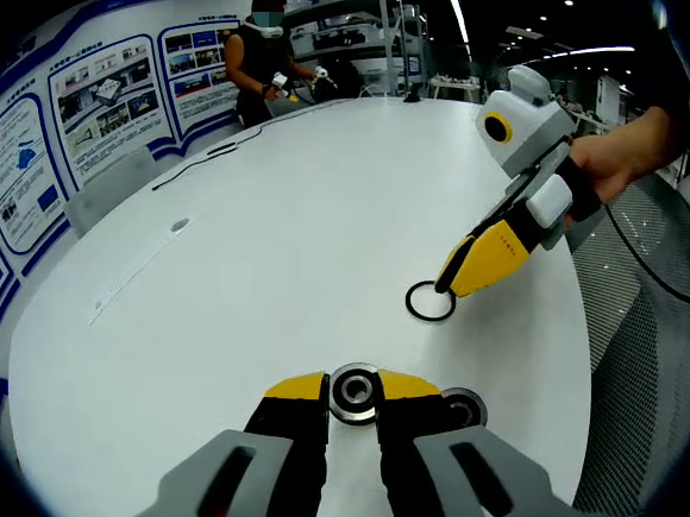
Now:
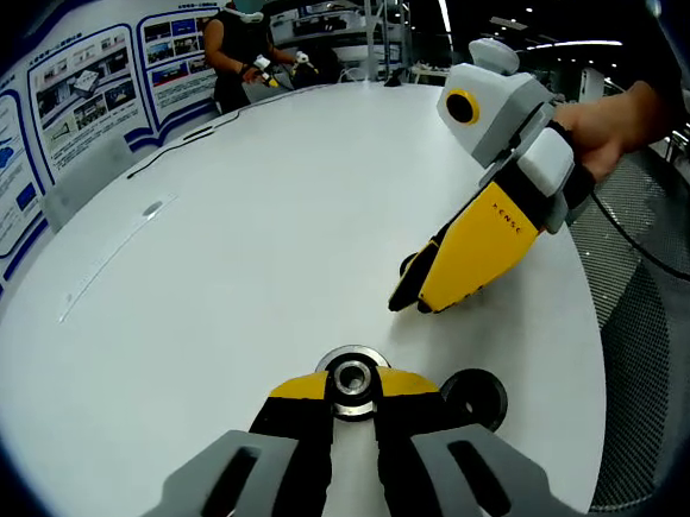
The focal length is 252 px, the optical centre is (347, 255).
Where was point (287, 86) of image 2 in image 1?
[308, 100]
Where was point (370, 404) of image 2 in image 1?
[373, 410]
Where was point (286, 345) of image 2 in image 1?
[304, 359]
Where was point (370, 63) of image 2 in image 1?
[390, 77]
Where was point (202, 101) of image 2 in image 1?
[225, 113]
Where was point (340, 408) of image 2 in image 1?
[344, 413]
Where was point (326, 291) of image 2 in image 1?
[341, 314]
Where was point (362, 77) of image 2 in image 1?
[381, 92]
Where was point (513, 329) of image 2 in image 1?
[504, 354]
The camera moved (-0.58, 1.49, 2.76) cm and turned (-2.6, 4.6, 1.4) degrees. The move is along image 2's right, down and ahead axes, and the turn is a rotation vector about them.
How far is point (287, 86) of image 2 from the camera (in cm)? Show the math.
Same point in image 1: (308, 100)
Lens distortion: too large to triangulate
Estimated depth ≈ 135.8 cm
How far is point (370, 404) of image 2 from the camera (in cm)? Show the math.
Same point in image 1: (373, 410)
Lens distortion: too large to triangulate
Estimated depth ≈ 11.0 cm
